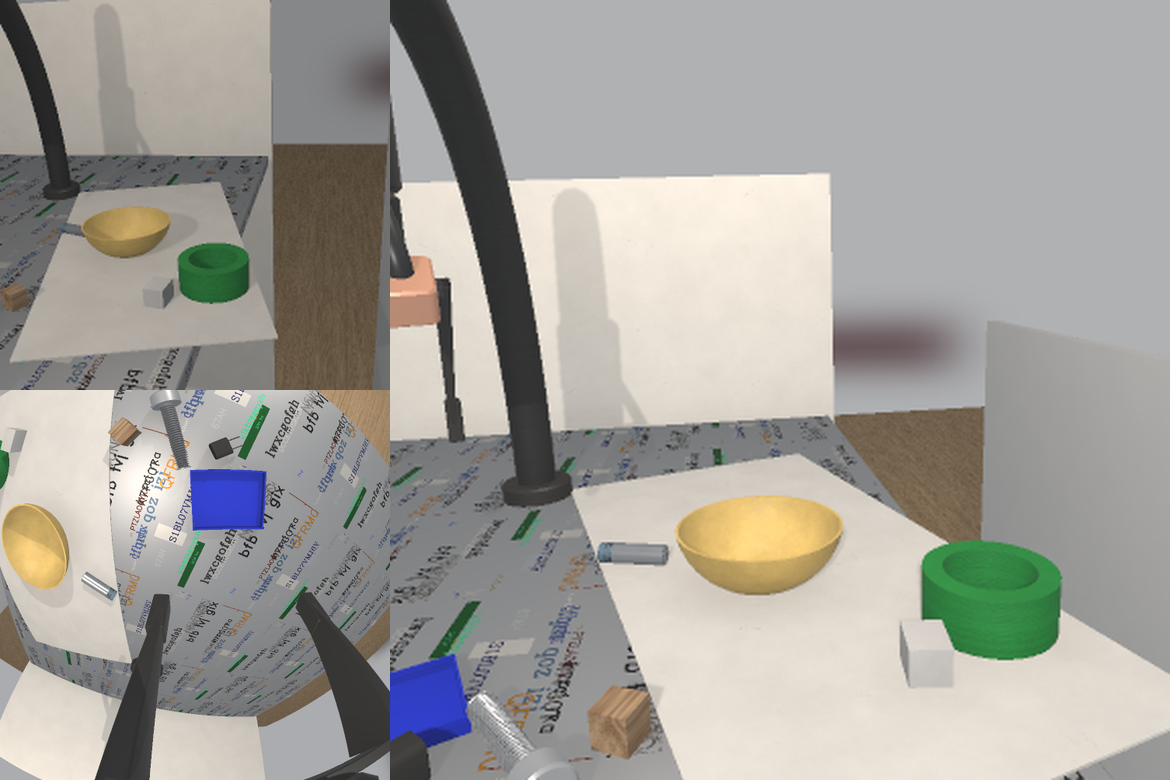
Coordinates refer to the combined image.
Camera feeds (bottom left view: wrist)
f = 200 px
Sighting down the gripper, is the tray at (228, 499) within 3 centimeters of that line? No.
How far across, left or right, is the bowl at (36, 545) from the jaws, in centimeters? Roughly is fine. I'd say 34 centimeters left.
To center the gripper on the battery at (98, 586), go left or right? Left for the battery at (98, 586).
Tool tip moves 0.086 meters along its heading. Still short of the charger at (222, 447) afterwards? Yes.
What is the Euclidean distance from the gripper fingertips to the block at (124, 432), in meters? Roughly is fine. About 0.24 meters from the block at (124, 432).
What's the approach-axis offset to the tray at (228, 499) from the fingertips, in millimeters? Around 181 millimeters to go.
